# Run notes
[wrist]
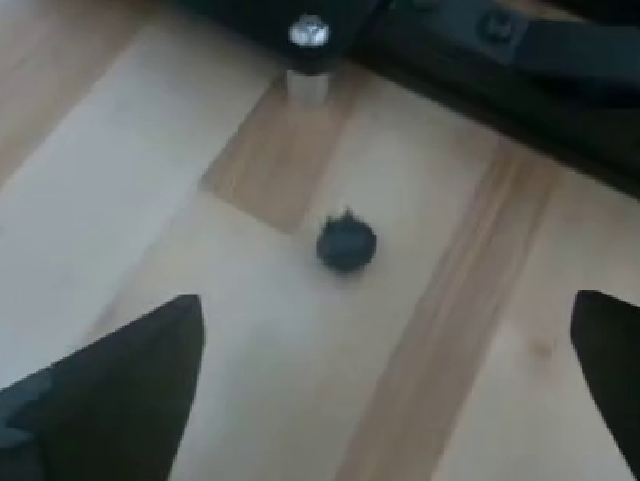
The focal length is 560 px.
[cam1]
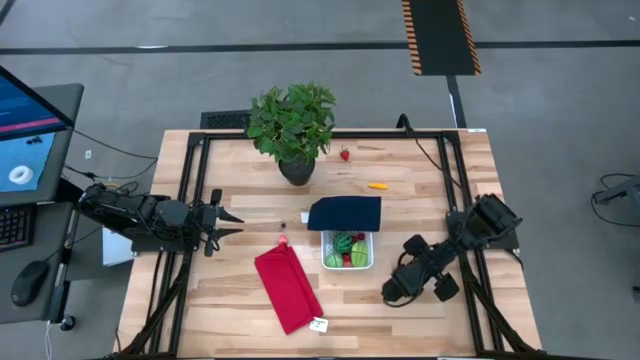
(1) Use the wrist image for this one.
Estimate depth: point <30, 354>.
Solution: 134 millimetres
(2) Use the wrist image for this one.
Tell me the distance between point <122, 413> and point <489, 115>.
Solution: 121 millimetres
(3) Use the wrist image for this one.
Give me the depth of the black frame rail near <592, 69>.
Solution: 126 millimetres
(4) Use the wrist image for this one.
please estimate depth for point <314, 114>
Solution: 158 millimetres
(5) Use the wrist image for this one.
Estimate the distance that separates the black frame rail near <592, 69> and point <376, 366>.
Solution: 86 millimetres
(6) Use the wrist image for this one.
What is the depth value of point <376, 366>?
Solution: 134 millimetres
